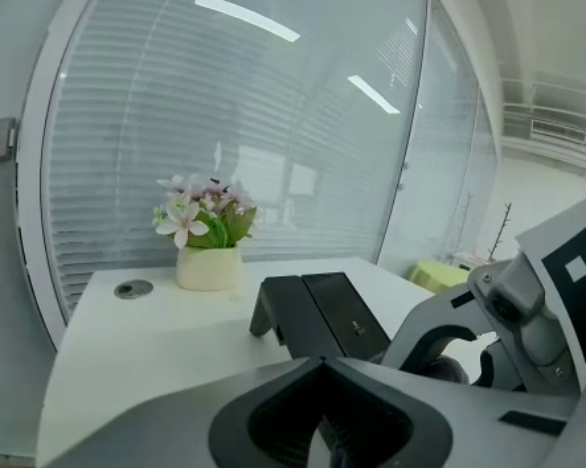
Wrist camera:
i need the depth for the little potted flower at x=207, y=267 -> around 32.8 centimetres
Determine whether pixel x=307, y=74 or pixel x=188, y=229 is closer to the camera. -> pixel x=188, y=229
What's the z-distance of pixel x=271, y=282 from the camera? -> around 19.5 centimetres
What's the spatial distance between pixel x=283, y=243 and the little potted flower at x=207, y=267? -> around 27.8 centimetres
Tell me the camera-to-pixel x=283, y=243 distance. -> around 57.8 centimetres
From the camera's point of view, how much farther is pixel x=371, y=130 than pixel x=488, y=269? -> around 55.0 centimetres
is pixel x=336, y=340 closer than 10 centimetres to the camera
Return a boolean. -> false
